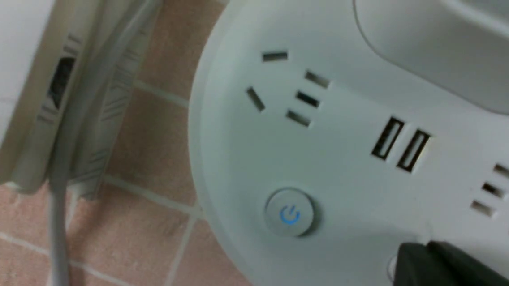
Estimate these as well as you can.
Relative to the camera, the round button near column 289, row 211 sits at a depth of 13 cm.
